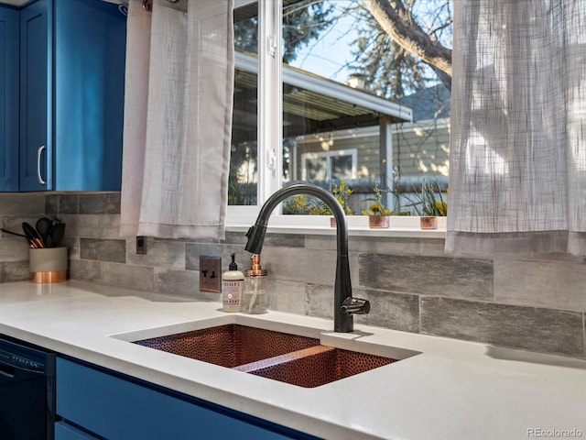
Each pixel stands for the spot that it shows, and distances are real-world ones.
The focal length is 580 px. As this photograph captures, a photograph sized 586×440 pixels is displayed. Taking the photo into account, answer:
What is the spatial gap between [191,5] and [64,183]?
0.86 m

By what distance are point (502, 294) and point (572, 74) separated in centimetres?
53

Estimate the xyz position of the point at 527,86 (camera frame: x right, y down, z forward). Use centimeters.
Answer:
(50, -28, 123)

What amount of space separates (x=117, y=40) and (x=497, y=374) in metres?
2.01

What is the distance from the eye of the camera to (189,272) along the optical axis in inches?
88.1

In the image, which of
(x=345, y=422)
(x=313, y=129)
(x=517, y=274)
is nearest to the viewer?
(x=345, y=422)

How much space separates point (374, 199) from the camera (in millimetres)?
1896

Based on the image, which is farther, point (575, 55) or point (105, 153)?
point (105, 153)

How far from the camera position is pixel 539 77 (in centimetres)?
122

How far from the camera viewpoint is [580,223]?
111 centimetres

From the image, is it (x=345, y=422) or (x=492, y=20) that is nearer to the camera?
(x=345, y=422)

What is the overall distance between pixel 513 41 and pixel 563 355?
0.70m

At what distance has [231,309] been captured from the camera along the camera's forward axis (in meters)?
1.89

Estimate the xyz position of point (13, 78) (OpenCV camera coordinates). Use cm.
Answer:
(-118, -59, 242)

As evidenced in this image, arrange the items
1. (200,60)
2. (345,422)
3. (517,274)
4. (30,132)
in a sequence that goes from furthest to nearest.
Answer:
1. (30,132)
2. (200,60)
3. (517,274)
4. (345,422)

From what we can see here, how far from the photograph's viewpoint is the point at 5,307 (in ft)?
6.69

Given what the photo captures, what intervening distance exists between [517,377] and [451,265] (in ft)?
1.25

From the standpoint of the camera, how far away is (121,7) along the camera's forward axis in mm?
2436

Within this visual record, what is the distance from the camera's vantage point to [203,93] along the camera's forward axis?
199cm

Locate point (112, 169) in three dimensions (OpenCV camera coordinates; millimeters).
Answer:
(-754, -212, 2400)

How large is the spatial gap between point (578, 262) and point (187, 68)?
1.41m

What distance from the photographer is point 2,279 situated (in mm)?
2814

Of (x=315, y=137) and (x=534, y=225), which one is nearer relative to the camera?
(x=534, y=225)
